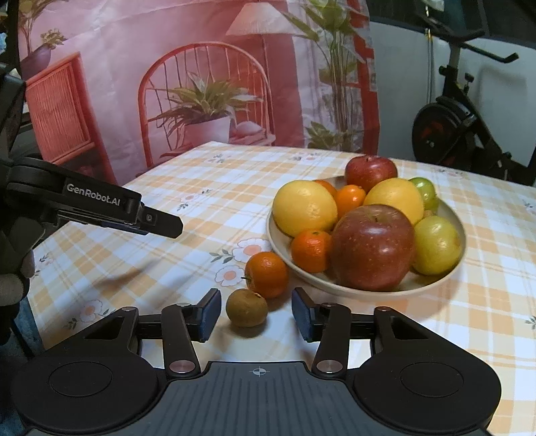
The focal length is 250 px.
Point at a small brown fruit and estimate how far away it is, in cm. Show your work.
Location: (247, 308)
Edge pixels: (247, 288), (247, 327)
Size in the image = 327 - 288 = 39 px
Actual size ~ 2.7 cm
Depth = focal length * actual size / size in the image = 250 * 2.7 / 39 = 17.3 cm
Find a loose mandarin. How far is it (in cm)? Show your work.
Location: (267, 274)
Edge pixels: (247, 262), (287, 287)
Size in the image = sqrt((287 - 247)**2 + (287 - 262)**2) = 47 px
Actual size ~ 3.5 cm
Depth = focal length * actual size / size in the image = 250 * 3.5 / 47 = 18.6 cm
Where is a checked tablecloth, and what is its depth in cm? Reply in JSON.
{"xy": [170, 258], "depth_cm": 25.2}
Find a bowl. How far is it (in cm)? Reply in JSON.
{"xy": [445, 208], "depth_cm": 20.4}
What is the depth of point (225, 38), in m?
0.560
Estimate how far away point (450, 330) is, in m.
0.127
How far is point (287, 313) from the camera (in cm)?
17.5
